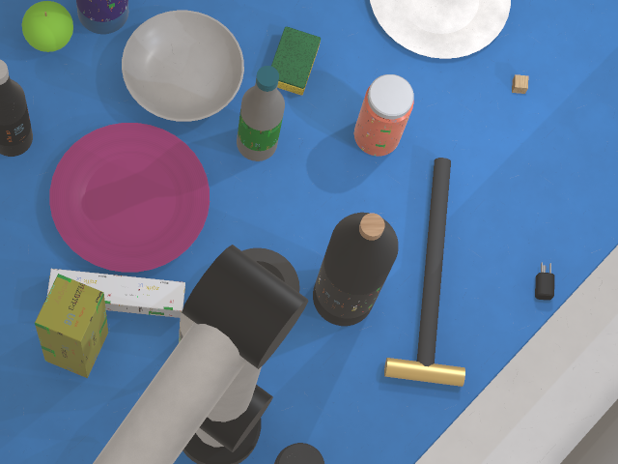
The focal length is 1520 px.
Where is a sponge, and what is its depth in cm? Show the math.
Position in the image: (295, 59)
Edges: (276, 54), (311, 66)
Size in pixels = sqrt((311 - 276)^2 + (66 - 54)^2) = 37 px
True size ≈ 5.6 cm
Depth = focal length * true size / size in pixels = 1520 * 5.6 / 37 = 230.1 cm
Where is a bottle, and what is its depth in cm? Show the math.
Position in the image: (261, 116)
Edges: (240, 110), (282, 116)
Size in pixels = sqrt((282 - 240)^2 + (116 - 110)^2) = 42 px
True size ≈ 5.8 cm
Depth = focal length * true size / size in pixels = 1520 * 5.8 / 42 = 209.9 cm
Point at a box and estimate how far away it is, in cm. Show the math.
Position in the image: (131, 292)
Edges: (114, 311), (117, 275)
Size in pixels = sqrt((117 - 114)^2 + (311 - 275)^2) = 36 px
True size ≈ 5.1 cm
Depth = focal length * true size / size in pixels = 1520 * 5.1 / 36 = 215.3 cm
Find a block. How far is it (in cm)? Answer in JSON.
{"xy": [519, 84], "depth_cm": 227.1}
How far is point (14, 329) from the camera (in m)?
2.099
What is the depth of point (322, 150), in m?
2.228
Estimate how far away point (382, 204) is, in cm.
221.0
